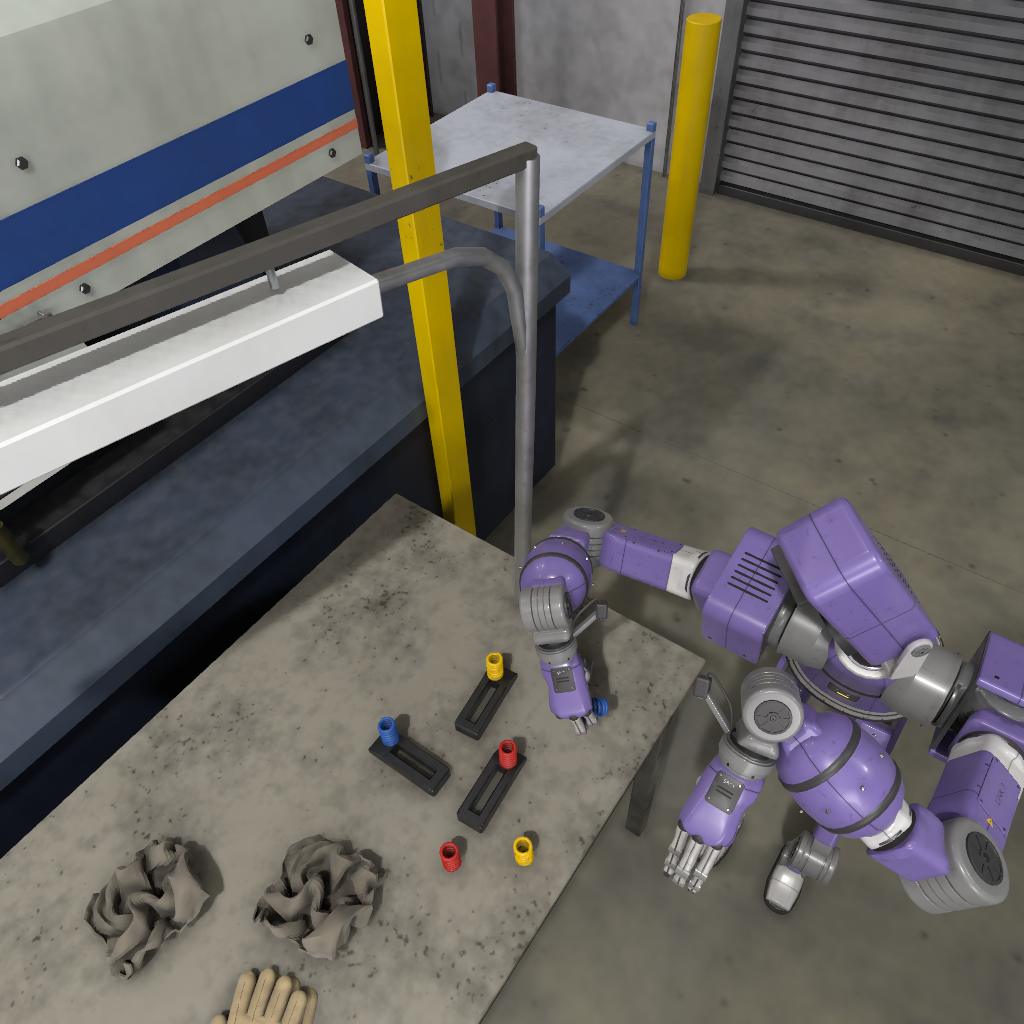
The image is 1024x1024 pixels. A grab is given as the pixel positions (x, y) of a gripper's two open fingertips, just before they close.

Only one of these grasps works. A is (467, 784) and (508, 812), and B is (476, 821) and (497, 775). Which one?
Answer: A

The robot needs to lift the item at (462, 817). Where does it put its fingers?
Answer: [[476, 774], [508, 804]]

